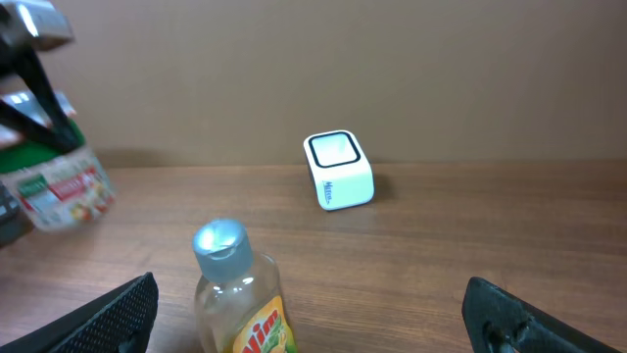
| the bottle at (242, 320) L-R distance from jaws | left 4.0 centimetres |
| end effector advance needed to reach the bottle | 6.2 centimetres |
